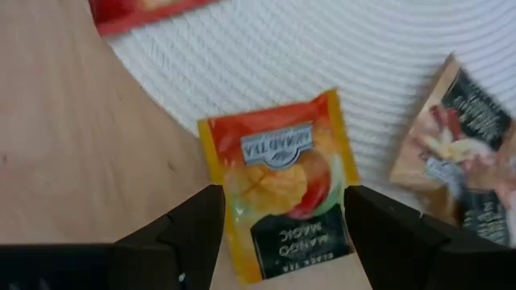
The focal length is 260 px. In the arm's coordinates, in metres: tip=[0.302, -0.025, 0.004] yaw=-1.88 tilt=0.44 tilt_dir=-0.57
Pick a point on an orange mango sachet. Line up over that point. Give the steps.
Orange mango sachet: at (280, 181)
Where the gripper would land: (281, 190)
Gap right in the picture ≈ 0.000 m
Gap up in the picture ≈ 0.004 m
Picture right, in the arm's axes = (cos(yaw), sin(yaw)) = (cos(-1.88), sin(-1.88)) = (-0.304, -0.953)
Picture up, in the arm's axes = (-sin(yaw), cos(yaw)) = (0.953, -0.304)
Move = gap right × picture right + gap up × picture up = 0.000 × (-0.304, -0.953) + 0.004 × (0.953, -0.304) = (0.004, -0.001) m
Goal = tip + move = (0.302, -0.025) + (0.004, -0.001) = (0.306, -0.026) m
Length of the move = √(0.004² + (-0.001)²) = 0.004 m
Already lined up (within 0.02 m)? 0.004 < 0.02, so yes
